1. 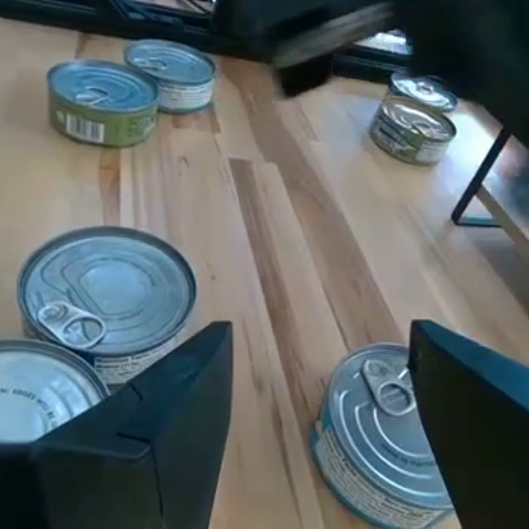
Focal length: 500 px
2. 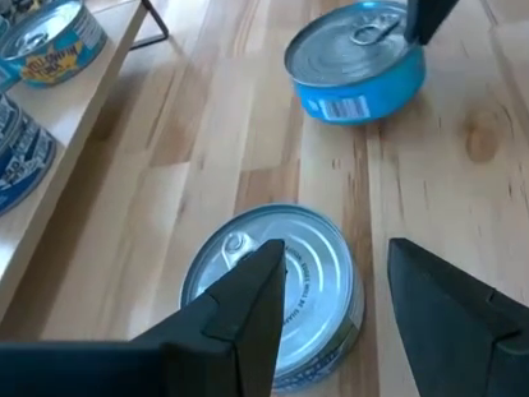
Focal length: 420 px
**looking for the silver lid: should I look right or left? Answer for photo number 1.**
left

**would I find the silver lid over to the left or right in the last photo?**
right

